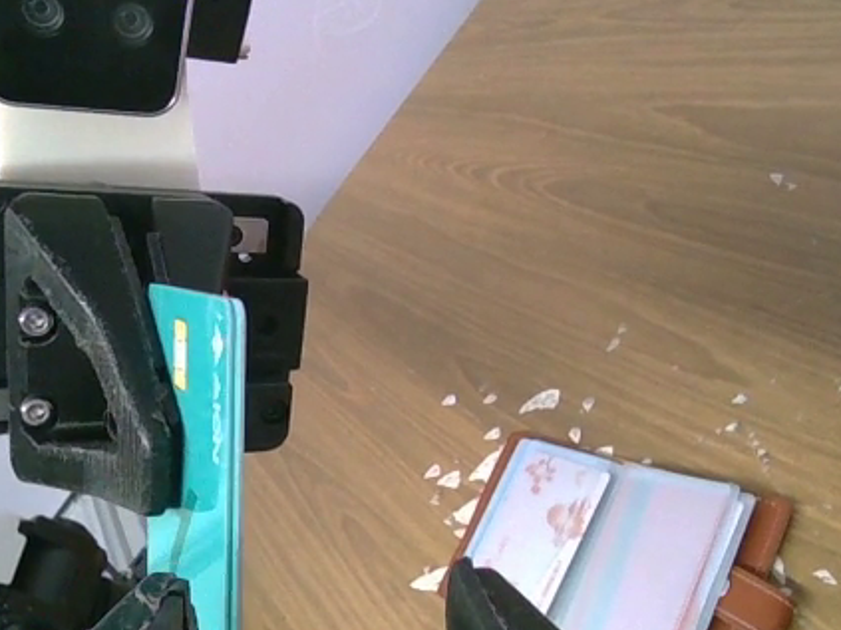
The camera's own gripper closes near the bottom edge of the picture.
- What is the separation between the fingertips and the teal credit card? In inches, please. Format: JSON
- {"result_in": 1.2}
